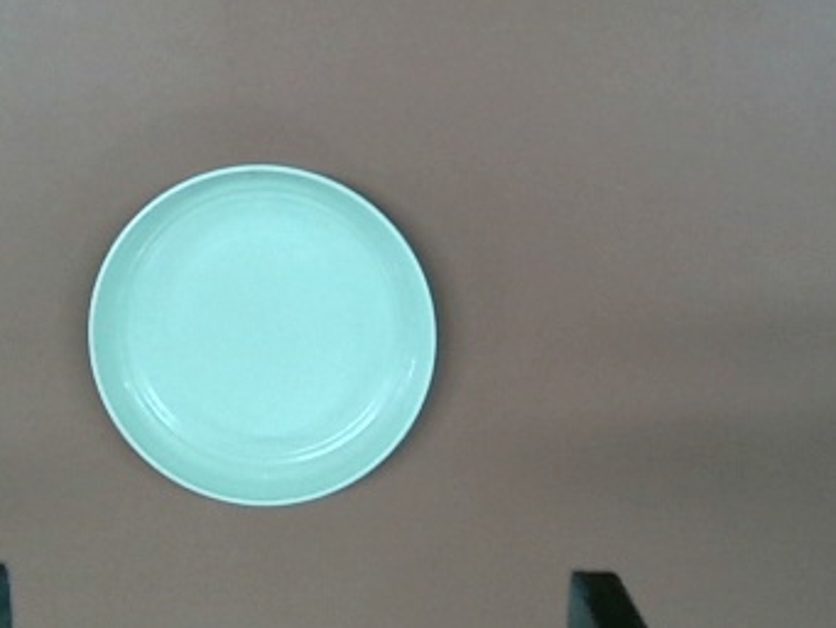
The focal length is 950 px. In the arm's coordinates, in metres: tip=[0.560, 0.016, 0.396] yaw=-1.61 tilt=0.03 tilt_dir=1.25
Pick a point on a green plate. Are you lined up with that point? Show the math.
Green plate: at (261, 315)
Spot straight below the gripper: (358, 278)
Error right in the picture ≈ -0.057 m
Error up in the picture ≈ -0.021 m
Picture right, in the arm's axes = (cos(yaw), sin(yaw)) = (cos(-1.61), sin(-1.61)) = (-0.039, -0.999)
Picture up, in the arm's axes = (-sin(yaw), cos(yaw)) = (0.999, -0.039)
Move = error right * picture right + error up * picture up = -0.057 * (-0.039, -0.999) + (-0.021) * (0.999, -0.039) = (-0.019, 0.058) m
New position = tip + move = (0.560, 0.016) + (-0.019, 0.058) = (0.541, 0.074) m
Length of the move = sqrt((-0.019)^2 + 0.058^2) = 0.061 m
Lined up (within 0.02 m)? 0.061 >= 0.02, so no
